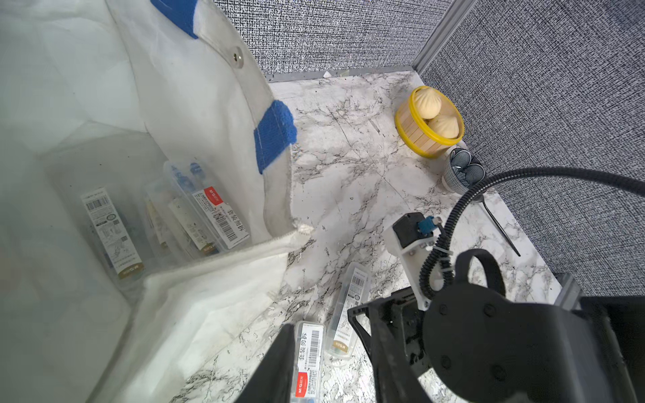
- proximity winner the point at x=521, y=93 vs the point at x=149, y=35: point at x=149, y=35
- depth at the point at x=324, y=362 (millimeters): 311
- closer one (the point at x=328, y=164, the point at x=362, y=122): point at x=328, y=164
- the point at x=347, y=119 vs the point at x=330, y=188 depth delta (millimeters): 86
